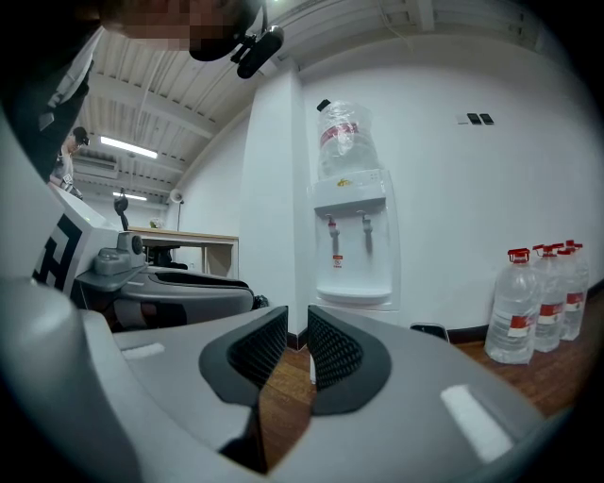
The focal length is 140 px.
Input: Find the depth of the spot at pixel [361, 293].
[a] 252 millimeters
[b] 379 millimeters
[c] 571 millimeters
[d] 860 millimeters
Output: [b]
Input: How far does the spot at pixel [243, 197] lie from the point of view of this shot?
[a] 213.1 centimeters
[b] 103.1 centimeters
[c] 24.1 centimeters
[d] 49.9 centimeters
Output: [b]
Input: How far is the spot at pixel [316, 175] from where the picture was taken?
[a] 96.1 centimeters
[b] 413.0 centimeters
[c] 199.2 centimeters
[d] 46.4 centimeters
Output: [a]
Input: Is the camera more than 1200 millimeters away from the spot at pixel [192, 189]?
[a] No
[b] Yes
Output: [b]
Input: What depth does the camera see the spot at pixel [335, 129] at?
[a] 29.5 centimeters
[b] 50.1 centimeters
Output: [b]
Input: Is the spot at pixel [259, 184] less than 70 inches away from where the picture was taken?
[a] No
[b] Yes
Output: [b]
